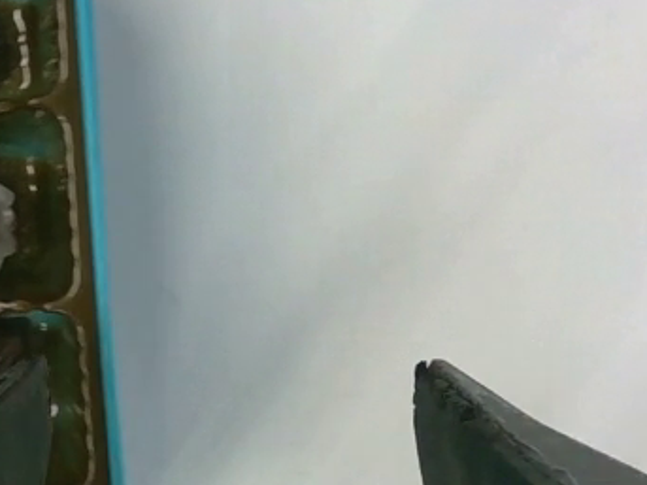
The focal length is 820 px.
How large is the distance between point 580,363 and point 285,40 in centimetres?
14.7

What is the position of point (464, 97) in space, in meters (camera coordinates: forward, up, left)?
(0.264, 0.045, -0.043)

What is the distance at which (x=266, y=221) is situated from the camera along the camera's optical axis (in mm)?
241

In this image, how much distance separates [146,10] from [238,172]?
0.05 meters

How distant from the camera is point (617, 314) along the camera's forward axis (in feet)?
0.95

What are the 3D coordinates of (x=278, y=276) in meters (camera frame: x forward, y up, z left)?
(0.243, -0.010, 0.014)

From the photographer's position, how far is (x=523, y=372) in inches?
10.90

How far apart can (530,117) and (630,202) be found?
0.05 meters

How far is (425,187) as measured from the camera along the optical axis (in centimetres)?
26.0

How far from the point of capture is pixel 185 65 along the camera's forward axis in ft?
0.75

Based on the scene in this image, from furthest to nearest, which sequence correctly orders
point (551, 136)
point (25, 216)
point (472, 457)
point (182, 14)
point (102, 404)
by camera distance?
point (551, 136)
point (182, 14)
point (25, 216)
point (102, 404)
point (472, 457)

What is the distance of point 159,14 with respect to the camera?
226mm

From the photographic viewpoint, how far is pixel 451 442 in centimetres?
12.3

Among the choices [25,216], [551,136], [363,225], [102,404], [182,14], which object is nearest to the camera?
[102,404]

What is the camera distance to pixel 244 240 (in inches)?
9.37

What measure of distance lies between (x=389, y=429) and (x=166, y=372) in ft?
0.24

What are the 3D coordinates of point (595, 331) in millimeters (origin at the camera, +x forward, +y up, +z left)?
(287, -31, -92)

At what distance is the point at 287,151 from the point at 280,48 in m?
0.03

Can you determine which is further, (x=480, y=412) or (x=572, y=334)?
(x=572, y=334)

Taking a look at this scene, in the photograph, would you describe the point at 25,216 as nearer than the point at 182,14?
Yes

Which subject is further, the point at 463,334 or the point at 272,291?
the point at 463,334

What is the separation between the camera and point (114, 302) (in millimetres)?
224

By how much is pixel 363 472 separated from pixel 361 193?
87mm
